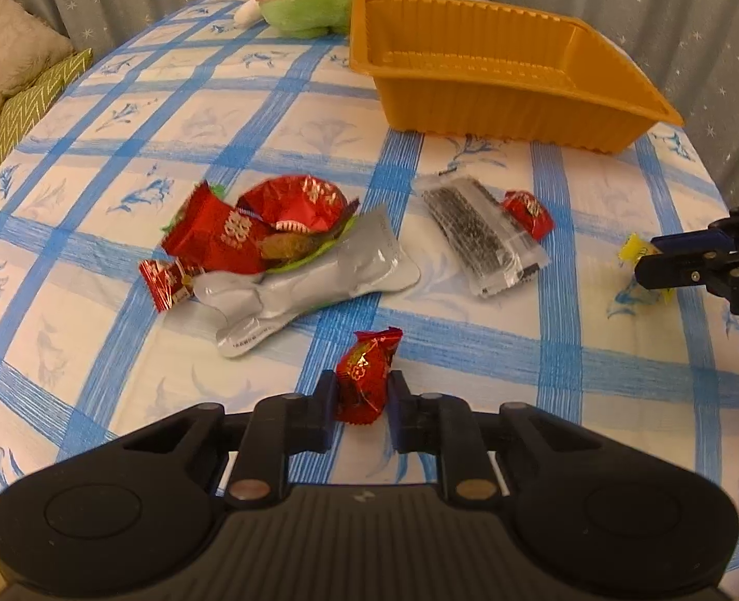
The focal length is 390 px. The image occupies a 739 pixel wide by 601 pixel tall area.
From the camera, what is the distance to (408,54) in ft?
1.159

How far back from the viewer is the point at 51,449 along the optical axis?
15.2 centimetres

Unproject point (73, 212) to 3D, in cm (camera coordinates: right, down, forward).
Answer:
(-24.1, -6.9, 24.2)

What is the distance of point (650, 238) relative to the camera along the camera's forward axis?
0.235 m

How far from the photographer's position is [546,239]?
0.231 meters

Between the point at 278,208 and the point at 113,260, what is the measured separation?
0.414 ft

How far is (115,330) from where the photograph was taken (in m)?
0.193

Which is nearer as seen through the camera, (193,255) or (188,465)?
(188,465)

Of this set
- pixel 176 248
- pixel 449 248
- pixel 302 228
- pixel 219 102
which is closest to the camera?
pixel 176 248

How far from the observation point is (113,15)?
66.6 centimetres

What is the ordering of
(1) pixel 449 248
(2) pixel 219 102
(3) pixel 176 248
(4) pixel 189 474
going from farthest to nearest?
(2) pixel 219 102
(1) pixel 449 248
(3) pixel 176 248
(4) pixel 189 474

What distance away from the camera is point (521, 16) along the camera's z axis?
315 millimetres

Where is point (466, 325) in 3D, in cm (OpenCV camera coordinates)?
(5.1, 1.4, 20.0)

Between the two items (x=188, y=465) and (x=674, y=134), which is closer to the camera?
(x=188, y=465)

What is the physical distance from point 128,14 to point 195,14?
454 mm

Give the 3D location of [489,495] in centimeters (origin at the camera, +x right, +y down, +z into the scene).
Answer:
(2.1, 3.4, 5.9)

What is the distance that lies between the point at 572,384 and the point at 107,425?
9.79 inches

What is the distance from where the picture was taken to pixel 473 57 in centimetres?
35.6

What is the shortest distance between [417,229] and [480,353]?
0.086 metres

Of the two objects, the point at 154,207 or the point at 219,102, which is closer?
the point at 154,207

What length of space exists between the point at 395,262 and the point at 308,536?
177 mm

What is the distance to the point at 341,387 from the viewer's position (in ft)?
0.485

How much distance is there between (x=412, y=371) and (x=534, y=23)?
1.312ft
